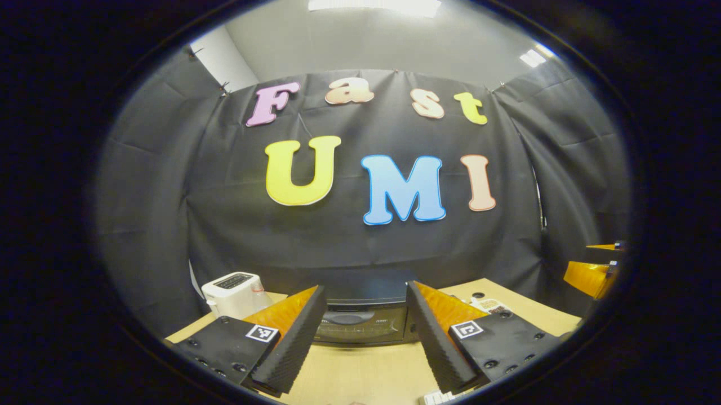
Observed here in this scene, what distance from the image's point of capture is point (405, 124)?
77.4 cm

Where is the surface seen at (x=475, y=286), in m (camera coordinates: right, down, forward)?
(0.504, 0.397, 0.597)

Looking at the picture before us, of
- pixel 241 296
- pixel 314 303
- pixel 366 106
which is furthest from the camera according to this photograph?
pixel 366 106

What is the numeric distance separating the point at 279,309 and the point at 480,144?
1103 mm

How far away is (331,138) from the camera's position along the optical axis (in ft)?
2.45

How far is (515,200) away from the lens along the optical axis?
0.72m

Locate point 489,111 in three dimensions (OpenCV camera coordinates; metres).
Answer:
(0.876, -0.728, 0.817)

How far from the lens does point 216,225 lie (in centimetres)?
63.9

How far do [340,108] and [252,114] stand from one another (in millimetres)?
526

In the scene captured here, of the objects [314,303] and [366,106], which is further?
[366,106]

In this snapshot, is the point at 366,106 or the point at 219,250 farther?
the point at 366,106

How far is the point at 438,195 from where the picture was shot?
2.400 ft

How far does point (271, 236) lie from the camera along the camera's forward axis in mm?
666

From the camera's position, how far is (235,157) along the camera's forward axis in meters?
0.71

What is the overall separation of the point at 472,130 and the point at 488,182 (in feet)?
1.15

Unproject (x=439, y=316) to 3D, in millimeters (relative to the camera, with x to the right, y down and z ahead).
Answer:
(46, 73, 79)

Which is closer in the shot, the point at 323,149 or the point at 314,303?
the point at 314,303

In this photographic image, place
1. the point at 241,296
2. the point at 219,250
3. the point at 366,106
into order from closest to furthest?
the point at 241,296
the point at 219,250
the point at 366,106

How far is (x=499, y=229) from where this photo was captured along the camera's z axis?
72.2cm

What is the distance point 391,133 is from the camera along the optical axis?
764mm

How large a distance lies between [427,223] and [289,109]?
949 mm

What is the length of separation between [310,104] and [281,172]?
18.33 inches

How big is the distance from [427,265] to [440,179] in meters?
0.43
